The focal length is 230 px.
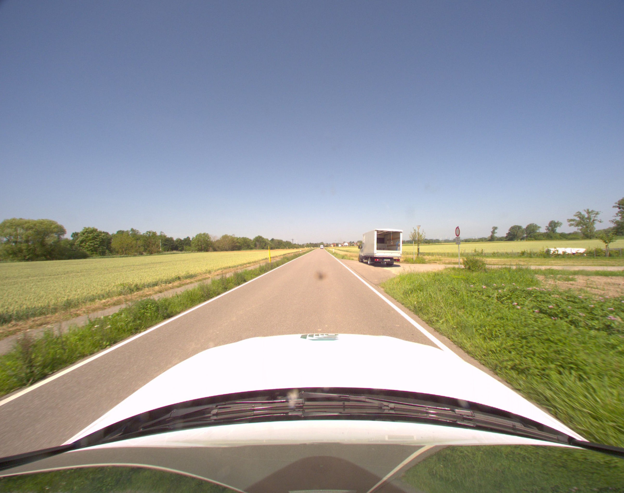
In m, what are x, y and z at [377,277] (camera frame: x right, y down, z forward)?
(2.92, 1.54, 11.23)

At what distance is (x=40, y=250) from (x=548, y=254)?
128 m

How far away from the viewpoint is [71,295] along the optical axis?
9.38 m

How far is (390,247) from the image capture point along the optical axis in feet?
67.5

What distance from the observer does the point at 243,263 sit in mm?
28174

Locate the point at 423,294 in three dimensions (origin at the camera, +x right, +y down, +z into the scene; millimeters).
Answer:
(2680, 1202, 5823)

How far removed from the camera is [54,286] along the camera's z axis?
13383 mm

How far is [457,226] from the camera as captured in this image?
13.9 meters

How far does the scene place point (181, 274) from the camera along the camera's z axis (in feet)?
52.4

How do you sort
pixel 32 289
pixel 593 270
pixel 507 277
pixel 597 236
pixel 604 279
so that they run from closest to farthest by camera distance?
1. pixel 507 277
2. pixel 604 279
3. pixel 32 289
4. pixel 593 270
5. pixel 597 236

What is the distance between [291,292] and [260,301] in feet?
3.89

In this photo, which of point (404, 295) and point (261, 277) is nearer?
point (404, 295)

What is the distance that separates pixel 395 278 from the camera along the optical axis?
9.50 metres

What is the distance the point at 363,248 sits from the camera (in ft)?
71.3

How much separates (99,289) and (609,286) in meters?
21.5

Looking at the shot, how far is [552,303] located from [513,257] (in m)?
31.4

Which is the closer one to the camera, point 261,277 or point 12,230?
point 261,277

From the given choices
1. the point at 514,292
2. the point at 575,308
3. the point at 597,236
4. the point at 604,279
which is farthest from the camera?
the point at 597,236

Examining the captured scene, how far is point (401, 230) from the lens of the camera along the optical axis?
17.7 m

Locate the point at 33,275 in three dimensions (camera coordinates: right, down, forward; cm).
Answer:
(-2862, 304, 2360)

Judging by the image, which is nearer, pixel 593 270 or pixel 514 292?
pixel 514 292

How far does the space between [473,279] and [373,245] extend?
8.53m

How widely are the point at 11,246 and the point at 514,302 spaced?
119m
